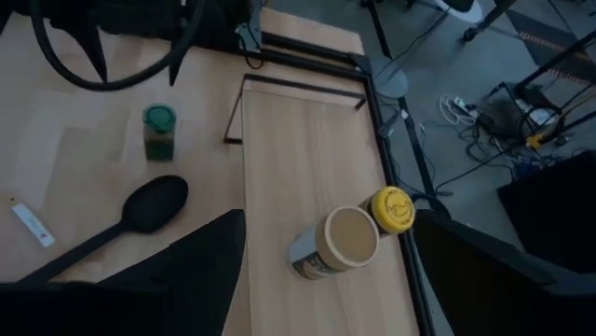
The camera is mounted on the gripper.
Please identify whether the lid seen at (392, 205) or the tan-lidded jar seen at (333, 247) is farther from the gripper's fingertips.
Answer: lid
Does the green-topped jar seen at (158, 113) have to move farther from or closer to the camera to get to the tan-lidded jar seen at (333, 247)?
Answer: closer
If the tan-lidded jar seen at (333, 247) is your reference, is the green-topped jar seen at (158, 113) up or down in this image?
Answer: up
